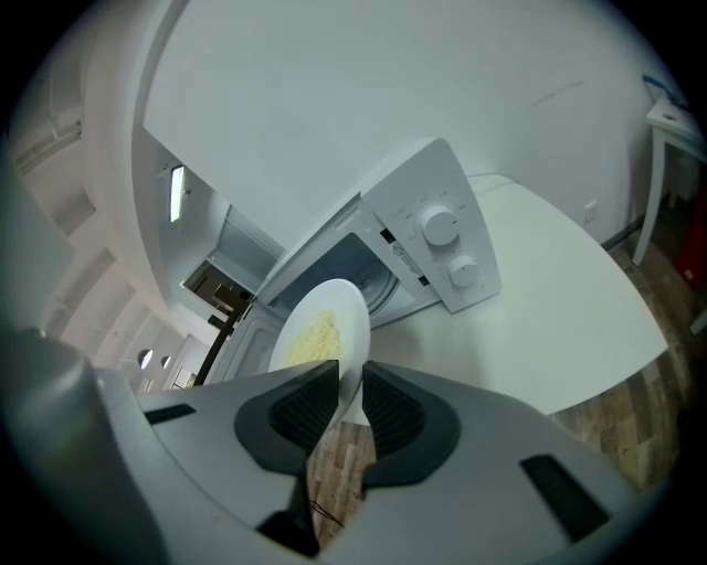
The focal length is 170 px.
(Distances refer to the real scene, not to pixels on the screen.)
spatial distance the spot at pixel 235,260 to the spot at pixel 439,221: 191 in.
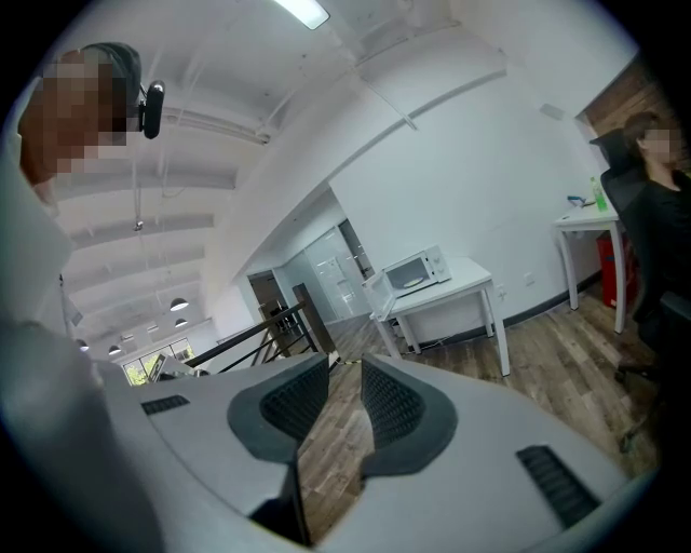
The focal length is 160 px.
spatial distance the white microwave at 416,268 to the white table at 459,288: 14 in.
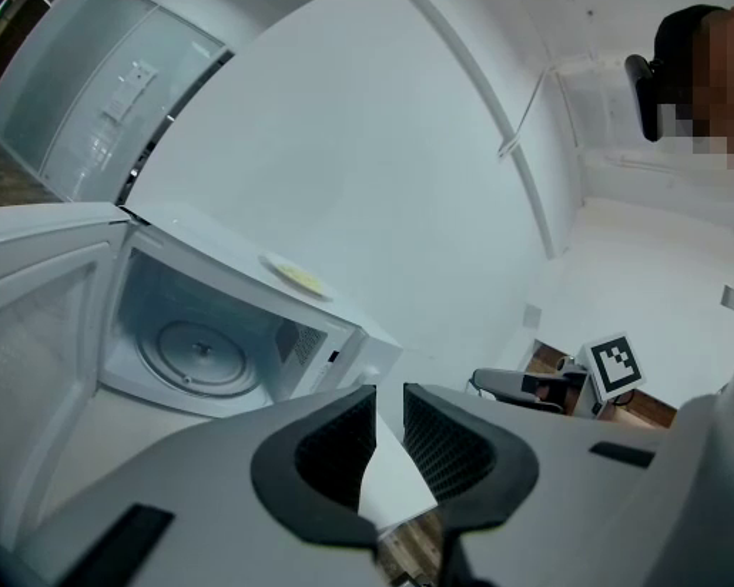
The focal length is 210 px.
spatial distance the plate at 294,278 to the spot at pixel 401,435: 57 in.
